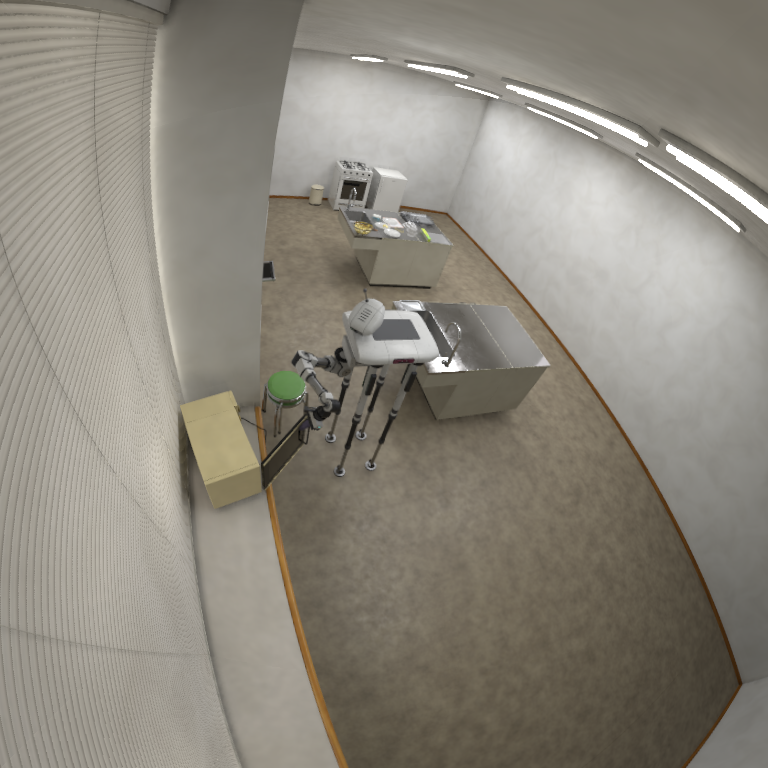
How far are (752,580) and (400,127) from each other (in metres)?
8.974

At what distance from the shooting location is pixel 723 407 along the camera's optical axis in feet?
9.466

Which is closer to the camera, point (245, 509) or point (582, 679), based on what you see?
point (245, 509)

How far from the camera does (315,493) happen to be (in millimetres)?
2826

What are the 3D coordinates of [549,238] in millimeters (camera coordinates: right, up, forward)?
(2648, 2328, 5198)

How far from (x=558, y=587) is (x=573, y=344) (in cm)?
359.8

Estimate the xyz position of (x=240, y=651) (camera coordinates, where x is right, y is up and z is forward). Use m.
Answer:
(-0.649, -1.210, 1.279)

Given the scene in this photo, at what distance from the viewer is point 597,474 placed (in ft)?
12.118

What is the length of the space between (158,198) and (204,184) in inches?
7.54

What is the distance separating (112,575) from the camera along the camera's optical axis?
566 millimetres

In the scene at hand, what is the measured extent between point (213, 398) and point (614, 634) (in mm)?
3836

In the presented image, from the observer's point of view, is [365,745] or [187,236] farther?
[365,745]

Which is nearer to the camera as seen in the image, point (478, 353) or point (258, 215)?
point (258, 215)

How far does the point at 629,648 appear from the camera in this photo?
2.314 meters

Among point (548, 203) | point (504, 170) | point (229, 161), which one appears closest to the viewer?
point (229, 161)

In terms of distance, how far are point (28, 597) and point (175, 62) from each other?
4.701 feet

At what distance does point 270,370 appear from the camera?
3547mm

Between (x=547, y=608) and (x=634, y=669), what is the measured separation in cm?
129.1

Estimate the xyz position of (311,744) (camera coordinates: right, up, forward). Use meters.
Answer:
(-0.319, -1.585, 1.050)

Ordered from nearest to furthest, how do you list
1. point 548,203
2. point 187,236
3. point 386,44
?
point 187,236
point 386,44
point 548,203

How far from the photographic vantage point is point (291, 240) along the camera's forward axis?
17.583 feet

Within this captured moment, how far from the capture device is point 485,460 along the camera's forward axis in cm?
346.4

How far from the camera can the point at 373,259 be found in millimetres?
4661
